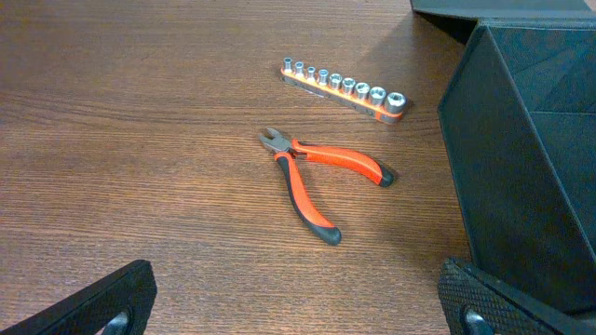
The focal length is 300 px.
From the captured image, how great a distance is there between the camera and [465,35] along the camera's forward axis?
33.2cm

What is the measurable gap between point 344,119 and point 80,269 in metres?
0.226

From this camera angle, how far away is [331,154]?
0.234 m

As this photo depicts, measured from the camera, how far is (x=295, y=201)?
210mm

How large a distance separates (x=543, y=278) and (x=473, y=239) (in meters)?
0.061

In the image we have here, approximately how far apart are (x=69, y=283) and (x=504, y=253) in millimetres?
269

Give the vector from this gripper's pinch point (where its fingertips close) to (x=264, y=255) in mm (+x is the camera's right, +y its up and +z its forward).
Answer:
(-23, -25, 107)

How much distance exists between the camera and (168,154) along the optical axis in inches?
9.85

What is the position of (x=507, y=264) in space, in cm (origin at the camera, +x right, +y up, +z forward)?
(11.7, -5.4, 16.8)

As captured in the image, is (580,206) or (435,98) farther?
(435,98)

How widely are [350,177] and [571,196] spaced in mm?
158

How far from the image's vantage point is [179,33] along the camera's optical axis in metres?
0.345

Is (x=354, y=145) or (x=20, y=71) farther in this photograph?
(x=20, y=71)

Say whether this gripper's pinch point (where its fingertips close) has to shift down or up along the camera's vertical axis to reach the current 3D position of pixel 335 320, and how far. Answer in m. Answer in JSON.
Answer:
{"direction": "down", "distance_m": 0.057}

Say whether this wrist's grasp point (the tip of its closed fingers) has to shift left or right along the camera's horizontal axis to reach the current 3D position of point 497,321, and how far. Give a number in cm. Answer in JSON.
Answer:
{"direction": "right", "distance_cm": 4.7}

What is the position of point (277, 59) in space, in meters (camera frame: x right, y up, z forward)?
(-0.022, 0.114, 0.315)

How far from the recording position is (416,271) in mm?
195

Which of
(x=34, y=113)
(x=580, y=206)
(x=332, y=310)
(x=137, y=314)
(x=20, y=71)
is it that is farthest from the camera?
(x=20, y=71)

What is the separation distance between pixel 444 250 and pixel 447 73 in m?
0.184

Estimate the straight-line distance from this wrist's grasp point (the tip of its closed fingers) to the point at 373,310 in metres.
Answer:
0.112

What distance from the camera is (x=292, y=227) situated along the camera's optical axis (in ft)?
0.698

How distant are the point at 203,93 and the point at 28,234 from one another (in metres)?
0.174

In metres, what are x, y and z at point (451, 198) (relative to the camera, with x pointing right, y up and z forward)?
(0.112, -0.022, 0.222)

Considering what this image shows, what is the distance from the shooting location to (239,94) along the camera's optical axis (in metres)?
0.287

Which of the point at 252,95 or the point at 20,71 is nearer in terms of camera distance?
the point at 252,95

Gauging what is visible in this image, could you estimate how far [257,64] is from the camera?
311 millimetres

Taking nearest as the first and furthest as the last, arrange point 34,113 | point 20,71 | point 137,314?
point 137,314 → point 34,113 → point 20,71
